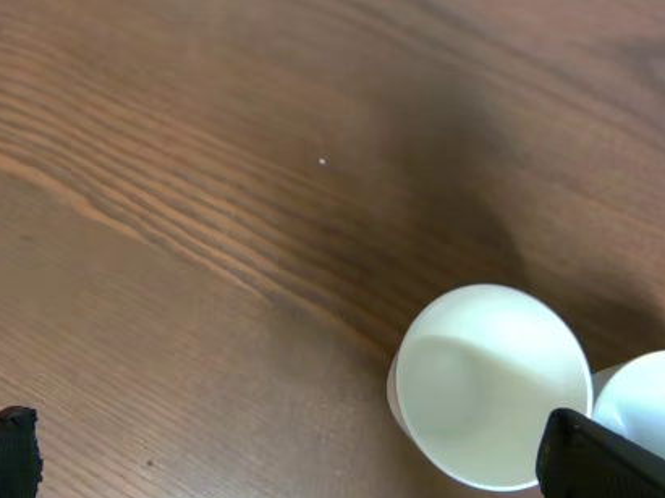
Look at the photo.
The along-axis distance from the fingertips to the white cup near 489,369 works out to 155 mm.
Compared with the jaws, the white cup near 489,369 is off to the right.
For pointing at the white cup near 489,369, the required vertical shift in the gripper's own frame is down.
